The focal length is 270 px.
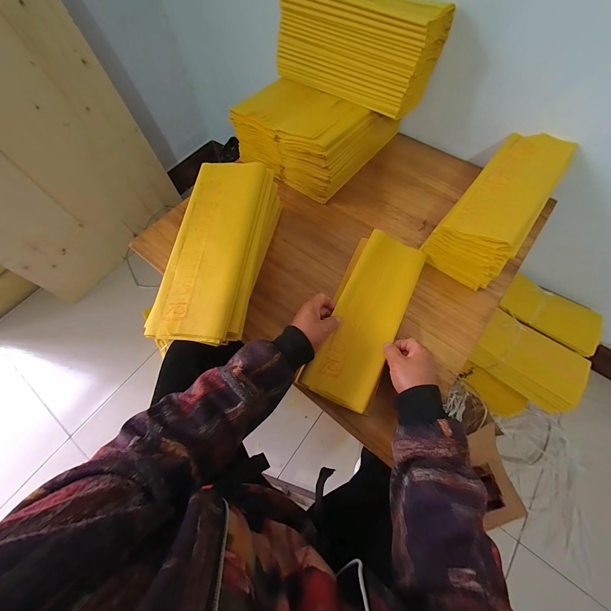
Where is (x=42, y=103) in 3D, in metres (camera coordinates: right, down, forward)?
(-0.735, -0.567, 0.746)

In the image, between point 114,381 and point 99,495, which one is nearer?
point 99,495

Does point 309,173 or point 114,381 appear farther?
point 114,381

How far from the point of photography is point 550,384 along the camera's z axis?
2.025 feet

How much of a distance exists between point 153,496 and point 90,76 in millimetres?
1113

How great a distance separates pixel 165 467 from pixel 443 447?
0.286m

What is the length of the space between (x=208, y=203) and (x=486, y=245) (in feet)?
1.517

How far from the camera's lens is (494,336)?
2.160ft

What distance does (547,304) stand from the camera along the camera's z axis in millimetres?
712

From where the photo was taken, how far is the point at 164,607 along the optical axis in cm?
15.1

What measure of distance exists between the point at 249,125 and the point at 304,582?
0.721m

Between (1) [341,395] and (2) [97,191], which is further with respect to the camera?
(2) [97,191]

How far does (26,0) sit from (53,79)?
146 mm

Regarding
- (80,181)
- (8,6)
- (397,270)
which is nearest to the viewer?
(397,270)

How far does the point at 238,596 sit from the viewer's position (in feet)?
0.628

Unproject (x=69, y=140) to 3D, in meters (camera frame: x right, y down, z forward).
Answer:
(-0.735, -0.515, 0.830)

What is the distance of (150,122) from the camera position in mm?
1026

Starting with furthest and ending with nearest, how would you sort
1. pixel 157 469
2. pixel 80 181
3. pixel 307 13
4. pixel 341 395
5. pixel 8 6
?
pixel 80 181 > pixel 8 6 > pixel 307 13 > pixel 341 395 > pixel 157 469

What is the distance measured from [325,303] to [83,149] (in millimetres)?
1005

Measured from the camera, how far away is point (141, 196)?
1061 millimetres

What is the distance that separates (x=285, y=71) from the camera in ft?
2.008

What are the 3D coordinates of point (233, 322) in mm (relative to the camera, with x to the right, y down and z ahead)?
(-100, 23, 373)

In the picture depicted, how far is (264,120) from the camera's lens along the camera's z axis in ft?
1.780
